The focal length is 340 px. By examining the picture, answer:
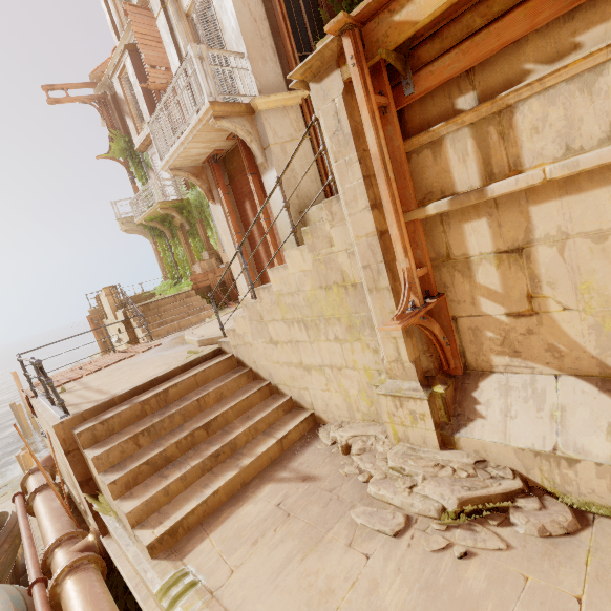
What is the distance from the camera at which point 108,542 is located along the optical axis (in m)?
5.15

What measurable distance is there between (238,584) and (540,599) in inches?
97.3

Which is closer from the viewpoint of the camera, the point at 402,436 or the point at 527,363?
the point at 527,363

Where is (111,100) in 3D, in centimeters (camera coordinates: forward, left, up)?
(1990, 1163, 1229)

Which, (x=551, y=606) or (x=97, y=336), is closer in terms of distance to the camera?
(x=551, y=606)

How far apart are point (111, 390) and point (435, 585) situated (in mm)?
5800

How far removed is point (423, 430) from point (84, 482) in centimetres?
521

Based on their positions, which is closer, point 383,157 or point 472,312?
point 383,157

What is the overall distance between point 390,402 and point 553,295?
195 cm

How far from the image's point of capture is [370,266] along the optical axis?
12.1ft

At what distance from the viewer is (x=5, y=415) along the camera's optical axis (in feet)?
129

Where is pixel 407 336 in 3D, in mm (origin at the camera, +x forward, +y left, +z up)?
(3701, -1112, -341)

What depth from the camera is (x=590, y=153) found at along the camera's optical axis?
2.49 metres

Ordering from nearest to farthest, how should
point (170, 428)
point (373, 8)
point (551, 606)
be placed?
point (551, 606), point (373, 8), point (170, 428)

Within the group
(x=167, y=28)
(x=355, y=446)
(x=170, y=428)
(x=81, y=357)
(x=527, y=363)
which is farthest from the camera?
(x=81, y=357)

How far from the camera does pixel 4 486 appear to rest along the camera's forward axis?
58.8ft

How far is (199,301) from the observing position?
43.6 ft

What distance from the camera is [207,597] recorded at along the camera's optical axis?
10.1 feet

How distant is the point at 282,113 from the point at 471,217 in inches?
226

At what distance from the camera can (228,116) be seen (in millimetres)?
6980

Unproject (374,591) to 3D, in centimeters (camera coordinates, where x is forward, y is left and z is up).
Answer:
(276, -56, -236)

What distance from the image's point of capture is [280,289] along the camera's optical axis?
5.20m

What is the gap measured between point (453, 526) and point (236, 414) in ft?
11.7
